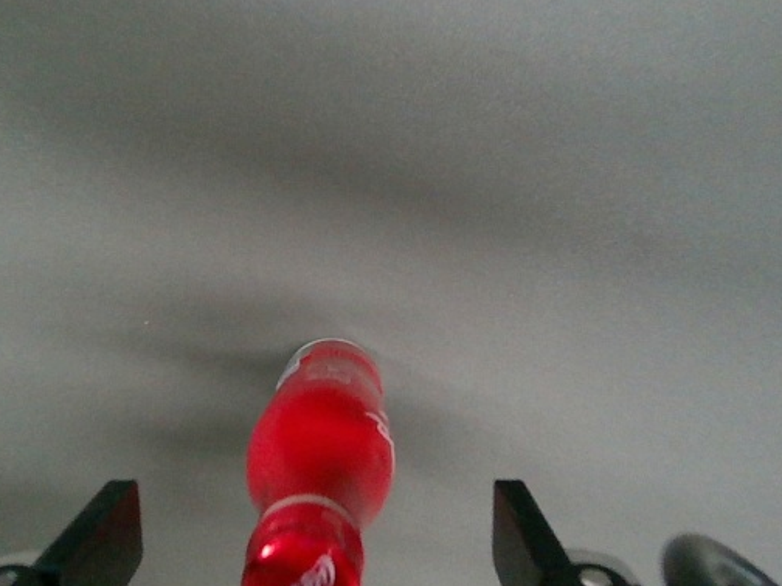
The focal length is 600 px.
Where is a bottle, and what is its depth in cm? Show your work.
Location: (320, 455)
Endpoints: (249, 488), (386, 495)
Apparent size = √((386 − 249)² + (495 − 488)²) = 137 px
Actual size ≈ 4.3 cm
Depth = focal length × actual size / apparent size = 600 × 4.3 / 137 = 18.8 cm
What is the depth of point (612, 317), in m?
0.310
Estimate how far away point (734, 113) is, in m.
0.303
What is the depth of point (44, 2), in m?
0.295
